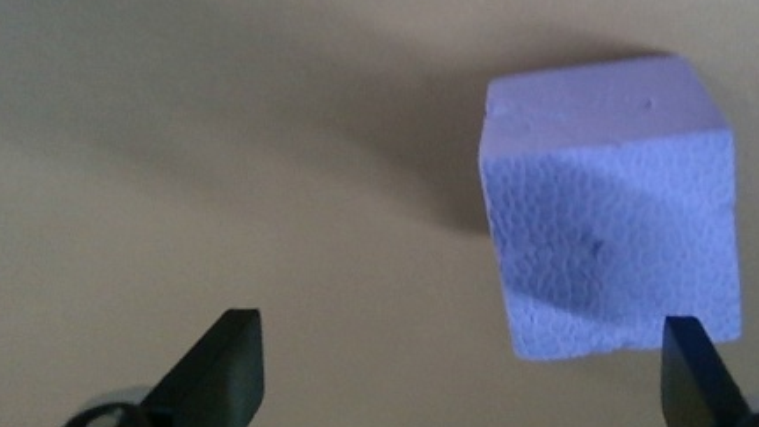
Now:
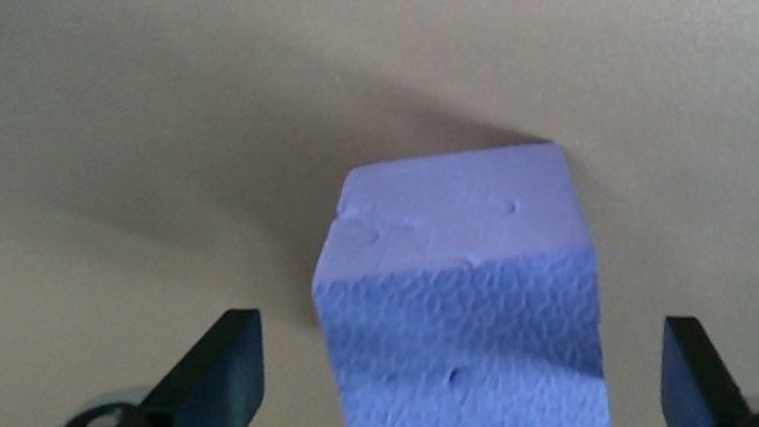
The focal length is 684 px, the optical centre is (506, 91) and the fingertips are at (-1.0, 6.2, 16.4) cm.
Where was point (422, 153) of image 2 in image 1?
[557, 66]
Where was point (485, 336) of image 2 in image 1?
[630, 211]
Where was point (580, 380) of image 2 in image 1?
[714, 255]
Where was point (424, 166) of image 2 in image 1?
[560, 75]
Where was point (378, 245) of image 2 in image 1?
[531, 132]
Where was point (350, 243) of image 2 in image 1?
[505, 131]
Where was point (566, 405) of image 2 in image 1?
[700, 278]
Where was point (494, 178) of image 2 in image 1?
[628, 82]
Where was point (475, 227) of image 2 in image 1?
[617, 119]
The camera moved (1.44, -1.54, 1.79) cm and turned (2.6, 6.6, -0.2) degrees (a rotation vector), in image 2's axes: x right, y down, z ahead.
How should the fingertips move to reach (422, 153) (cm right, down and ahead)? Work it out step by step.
In image 1: (557, 66)
Lens distortion: small
Without the rotation = (557, 66) rotated by (-2.6, -6.6, 0.2) degrees = (478, 97)
Disparity in x = 478 − 422 = 56 px
Pixels from centre = 478 − 506 = -28 px
Depth = (focal length × move right − pixels from centre × move ahead) ÷ disparity = (684 × 1.44 − (-28) × 1.79) ÷ 56 = (984.96 − (-50.12)) ÷ 56 = 1035.08 ÷ 56 = 18.5 cm
Right of the camera = (x − centre x) × depth ÷ focal length = (422 − 506) × 18.5 ÷ 684 = -2.3 cm
Down from the camera = (y − centre y) × depth ÷ focal length = (153 − 91) × 18.5 ÷ 684 = 1.7 cm
Offset = (right, down, depth) − fingertips = (-2.3, 1.7, 18.5) − (-1.0, 6.2, 16.4) = (-1.3, -4.5, 2.1) cm
Between the fingers? no
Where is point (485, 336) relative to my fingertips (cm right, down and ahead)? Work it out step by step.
In image 1: (630, 211)
Lens distortion: small
Without the rotation = (630, 211) rotated by (-2.6, -6.6, 0.2) degrees = (550, 242)
Disparity in y = 242 − 336 = -94 px
Pixels from centre = 242 − 91 = 151 px
Depth = (focal length × move down − pixels from centre × move ahead) ÷ disparity = (684 × (-1.54) − 151 × 1.79) ÷ (-94) = (-1053.36 − 270.29) ÷ (-94) = -1323.65 ÷ (-94) = 14.1 cm
Right of the camera = (x − centre x) × depth ÷ focal length = (485 − 506) × 14.1 ÷ 684 = -0.4 cm
Down from the camera = (y − centre y) × depth ÷ focal length = (336 − 91) × 14.1 ÷ 684 = 5.1 cm
Offset = (right, down, depth) − fingertips = (-0.4, 5.1, 14.1) − (-1.0, 6.2, 16.4) = (0.6, -1.1, -2.3) cm
Between the fingers? maybe
